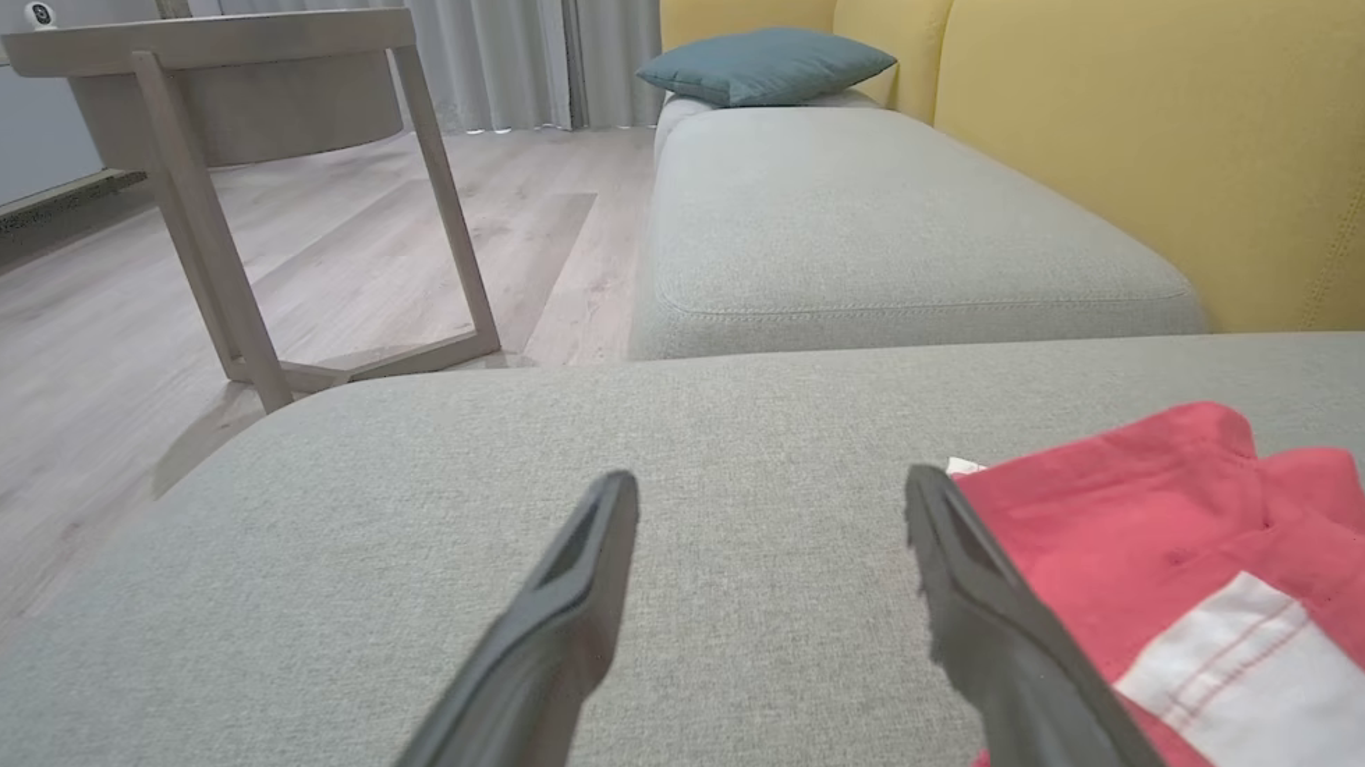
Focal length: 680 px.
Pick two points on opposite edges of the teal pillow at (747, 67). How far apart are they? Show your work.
Real span ~ 65.1 cm
Opposite edges: (638, 73), (894, 61)
Apparent span = sqrt((894 - 638)**2 + (73 - 61)**2) = 256 px
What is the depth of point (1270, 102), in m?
0.614
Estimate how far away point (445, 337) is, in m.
1.346
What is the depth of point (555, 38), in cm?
322.6
